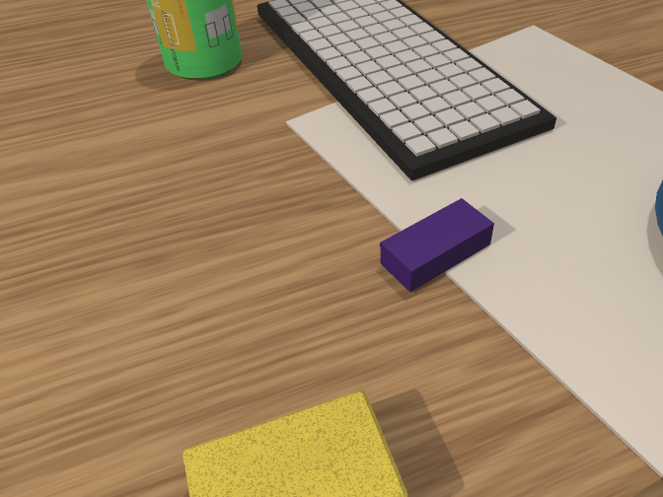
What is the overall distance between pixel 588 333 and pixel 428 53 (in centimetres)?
29.7

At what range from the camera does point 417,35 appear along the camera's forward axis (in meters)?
0.552

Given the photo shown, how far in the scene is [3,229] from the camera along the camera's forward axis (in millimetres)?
431

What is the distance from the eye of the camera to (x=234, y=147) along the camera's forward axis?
48.2 cm

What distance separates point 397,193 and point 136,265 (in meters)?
0.179

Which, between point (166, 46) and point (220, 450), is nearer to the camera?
point (220, 450)

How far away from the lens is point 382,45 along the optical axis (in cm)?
54.8

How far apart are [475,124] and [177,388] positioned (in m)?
0.280

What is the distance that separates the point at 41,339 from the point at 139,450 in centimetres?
10.0

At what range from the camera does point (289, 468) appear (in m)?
0.265

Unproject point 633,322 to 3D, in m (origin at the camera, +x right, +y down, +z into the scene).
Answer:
(0.173, 0.043, 0.339)

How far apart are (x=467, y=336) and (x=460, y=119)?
187 millimetres

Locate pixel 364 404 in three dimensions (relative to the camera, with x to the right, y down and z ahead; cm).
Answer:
(1.5, 7.3, 28.4)

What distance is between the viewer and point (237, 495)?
25.9 centimetres

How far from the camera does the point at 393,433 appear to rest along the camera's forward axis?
1.006 feet

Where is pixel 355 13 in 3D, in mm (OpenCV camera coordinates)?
(24, -226, 589)

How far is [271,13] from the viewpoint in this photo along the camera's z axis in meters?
0.603

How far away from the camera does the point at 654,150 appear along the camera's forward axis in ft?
1.464

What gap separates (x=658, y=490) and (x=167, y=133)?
41.4 cm
